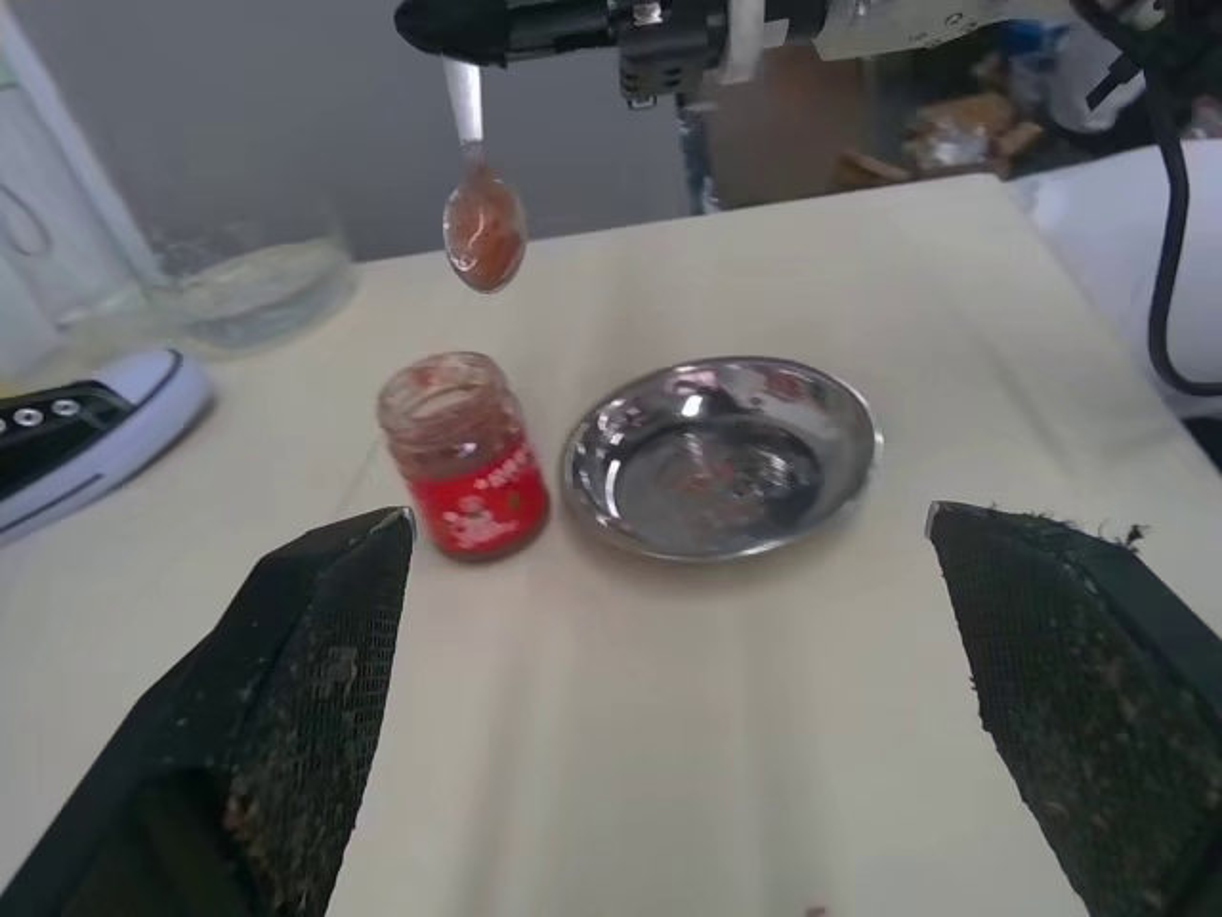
The spoon is how far from the camera?
[A] 40.9 centimeters [B] 25.0 centimeters [C] 15.3 centimeters
=> B
Would a 10 centimeters slot accommodate the jam jar widthwise?
[A] No [B] Yes
=> B
The jam jar at 447,409 from the spoon at 485,218, distance?
[A] 2.8 centimeters [B] 8.0 centimeters [C] 4.8 centimeters
=> B
depth from camera for the jam jar
[A] 96.0 centimeters [B] 172.3 centimeters [C] 53.5 centimeters [D] 29.8 centimeters
=> D
